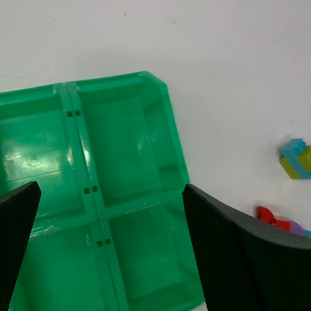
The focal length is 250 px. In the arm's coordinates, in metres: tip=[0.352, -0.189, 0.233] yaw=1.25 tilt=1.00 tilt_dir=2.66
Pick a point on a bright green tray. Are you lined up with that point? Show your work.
Bright green tray: pixel (84, 162)
Spot straight below the gripper: (86, 185)
Gap right in the picture: about -0.004 m
Gap up in the picture: about 0.025 m
Picture right, in the arm's axes = (cos(yaw), sin(yaw)) = (cos(1.25), sin(1.25)) = (0.315, 0.949)
Picture up, in the arm's axes = (-sin(yaw), cos(yaw)) = (-0.949, 0.315)
Move = gap right * picture right + gap up * picture up = -0.004 * (0.315, 0.949) + 0.025 * (-0.949, 0.315) = (-0.025, 0.004) m
Target = tip + move = (0.352, -0.189) + (-0.025, 0.004) = (0.327, -0.185) m
Length of the move = sqrt((-0.025)^2 + 0.004^2) = 0.025 m
Lined up (within 0.02 m)? 0.025 >= 0.02, so no
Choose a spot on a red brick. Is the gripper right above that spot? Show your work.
Red brick: pixel (270, 217)
Spot straight below the gripper: (86, 185)
Gap right in the picture: about 0.294 m
Gap up in the picture: about -0.051 m
Picture right, in the arm's axes = (cos(yaw), sin(yaw)) = (cos(1.25), sin(1.25)) = (0.315, 0.949)
Picture up, in the arm's axes = (-sin(yaw), cos(yaw)) = (-0.949, 0.315)
Move = gap right * picture right + gap up * picture up = 0.294 * (0.315, 0.949) + (-0.051) * (-0.949, 0.315) = (0.141, 0.263) m
Target = tip + move = (0.352, -0.189) + (0.141, 0.263) = (0.493, 0.074) m
Length of the move = sqrt(0.141^2 + 0.263^2) = 0.298 m
Lined up (within 0.02 m)? 0.298 >= 0.02, so no
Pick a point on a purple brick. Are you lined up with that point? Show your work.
Purple brick: pixel (296, 227)
Spot straight below the gripper: (86, 185)
Gap right in the picture: about 0.316 m
Gap up in the picture: about -0.064 m
Picture right, in the arm's axes = (cos(yaw), sin(yaw)) = (cos(1.25), sin(1.25)) = (0.315, 0.949)
Picture up, in the arm's axes = (-sin(yaw), cos(yaw)) = (-0.949, 0.315)
Move = gap right * picture right + gap up * picture up = 0.316 * (0.315, 0.949) + (-0.064) * (-0.949, 0.315) = (0.160, 0.280) m
Target = tip + move = (0.352, -0.189) + (0.160, 0.280) = (0.512, 0.091) m
Length of the move = sqrt(0.160^2 + 0.280^2) = 0.322 m
Lined up (within 0.02 m)? 0.322 >= 0.02, so no
